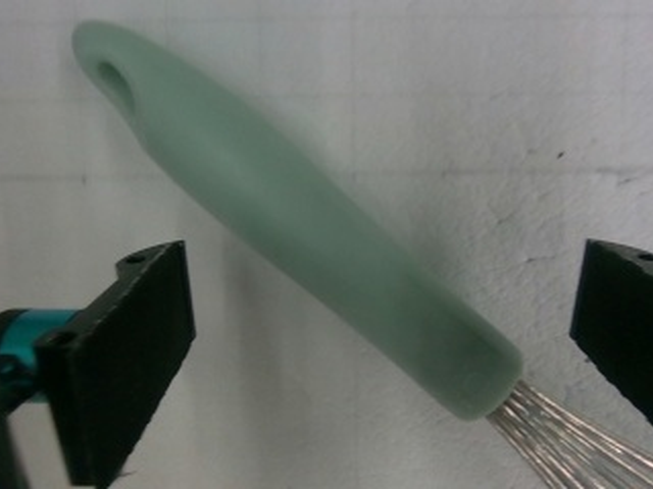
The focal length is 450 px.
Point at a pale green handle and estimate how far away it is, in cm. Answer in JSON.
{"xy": [221, 151], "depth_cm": 9.7}
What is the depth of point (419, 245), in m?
0.12
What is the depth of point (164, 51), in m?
0.11
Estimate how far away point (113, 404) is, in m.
0.06
